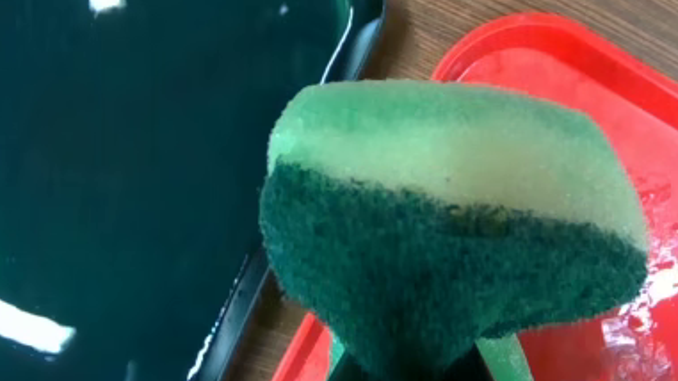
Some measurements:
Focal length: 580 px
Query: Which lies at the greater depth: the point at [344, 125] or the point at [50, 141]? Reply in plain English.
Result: My answer is the point at [50, 141].
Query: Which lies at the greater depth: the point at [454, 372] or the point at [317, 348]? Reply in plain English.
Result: My answer is the point at [317, 348].
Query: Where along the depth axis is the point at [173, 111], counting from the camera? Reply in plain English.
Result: Maybe 24.2 cm.
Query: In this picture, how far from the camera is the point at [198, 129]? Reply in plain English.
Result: I'd say 24.4 cm.
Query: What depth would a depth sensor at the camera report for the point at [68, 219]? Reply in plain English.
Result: 25.1 cm, roughly.
